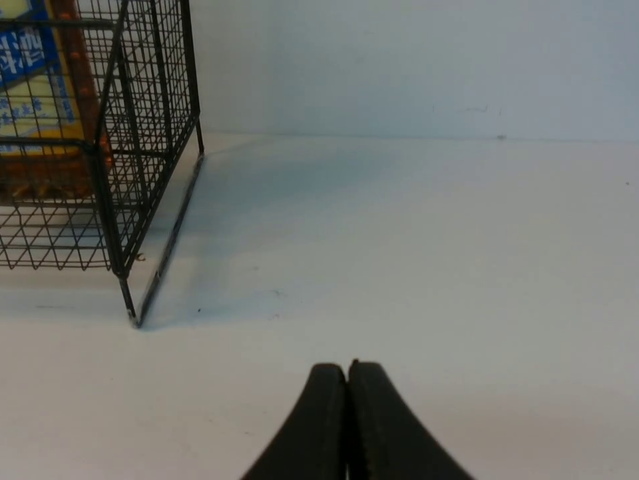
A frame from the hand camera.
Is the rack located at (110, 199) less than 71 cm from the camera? yep
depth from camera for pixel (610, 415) around 32.2 cm
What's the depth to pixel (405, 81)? around 56.8 cm
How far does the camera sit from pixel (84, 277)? around 41.3 cm
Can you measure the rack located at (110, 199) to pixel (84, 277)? around 10.3 cm
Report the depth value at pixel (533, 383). around 34.0 cm
